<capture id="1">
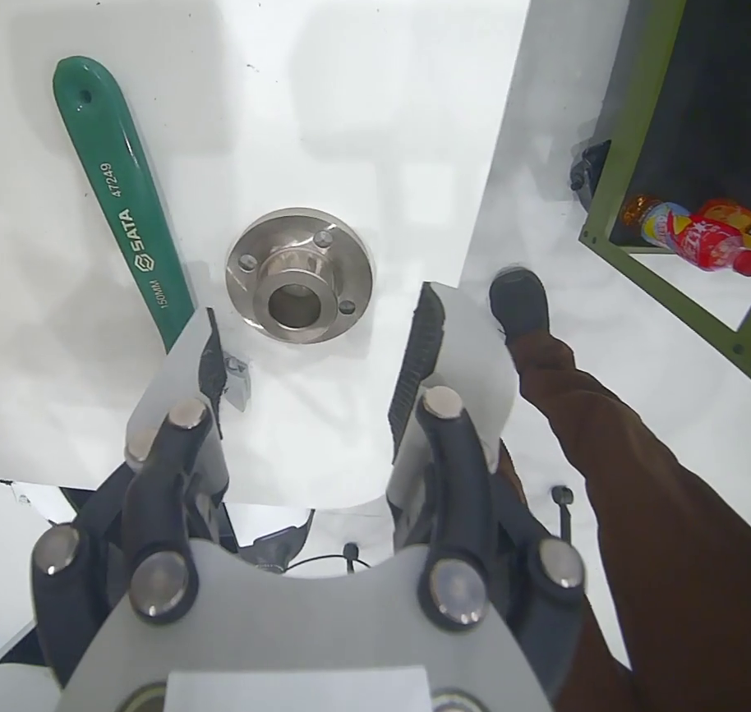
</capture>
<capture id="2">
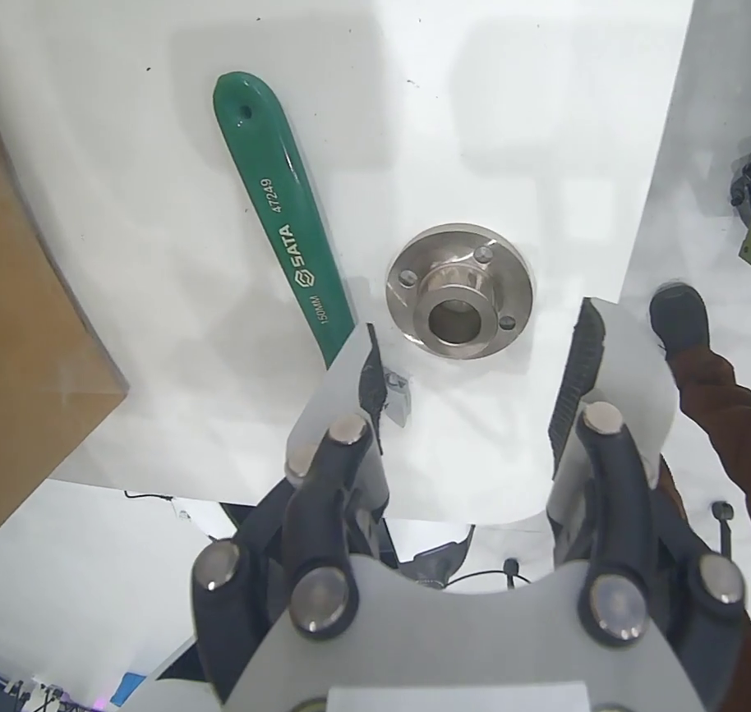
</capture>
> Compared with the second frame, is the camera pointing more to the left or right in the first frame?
right
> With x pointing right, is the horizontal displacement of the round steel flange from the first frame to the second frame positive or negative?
positive
